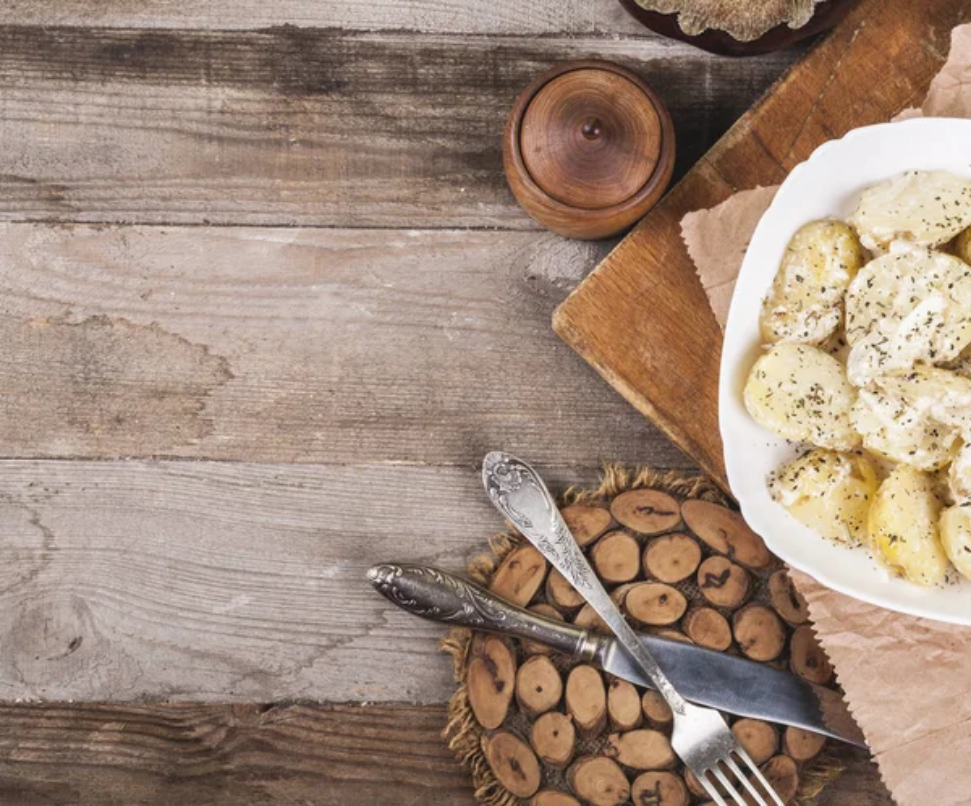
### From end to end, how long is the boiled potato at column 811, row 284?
roughly 5.3 cm

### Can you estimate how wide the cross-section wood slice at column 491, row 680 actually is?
roughly 2.1 cm

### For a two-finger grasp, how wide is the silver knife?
roughly 1.9 cm

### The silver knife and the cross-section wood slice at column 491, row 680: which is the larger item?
the silver knife

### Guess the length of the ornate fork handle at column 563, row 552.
roughly 14.0 cm

